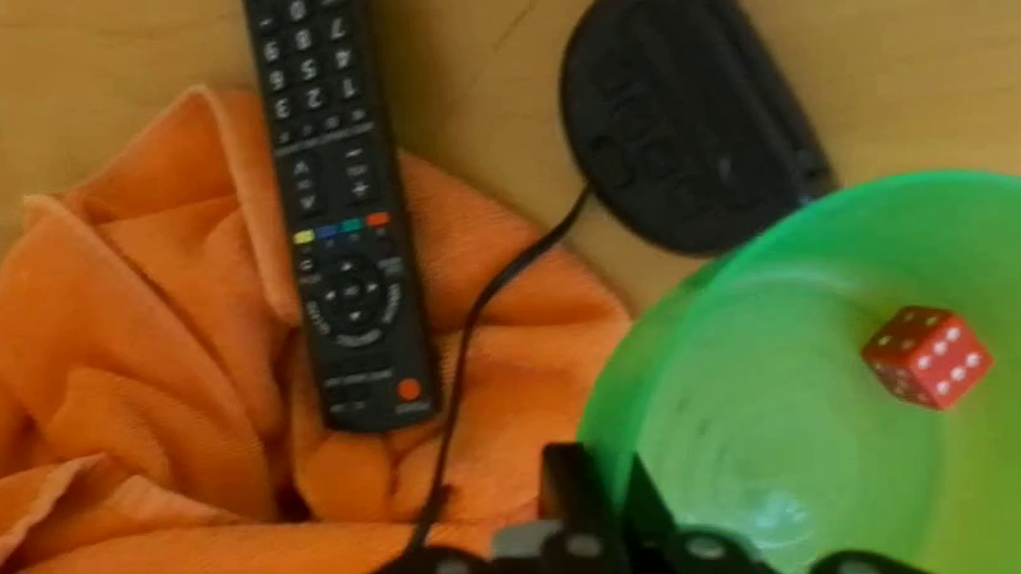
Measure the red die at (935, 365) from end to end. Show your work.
True size ≈ 2.2 cm
Edges: (891, 318), (963, 395)
Apparent size = √((963 − 891)² + (395 − 318)²) = 105 px
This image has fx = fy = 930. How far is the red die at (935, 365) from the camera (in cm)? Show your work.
Depth = focal length × true size / apparent size = 930 × 2.2 / 105 = 19.5 cm
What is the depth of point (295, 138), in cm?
34.6
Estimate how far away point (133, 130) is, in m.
0.425
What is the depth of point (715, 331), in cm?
20.0
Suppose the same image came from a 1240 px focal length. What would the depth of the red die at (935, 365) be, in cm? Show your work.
Depth = focal length × true size / apparent size = 1240 × 2.2 / 105 = 26.0 cm
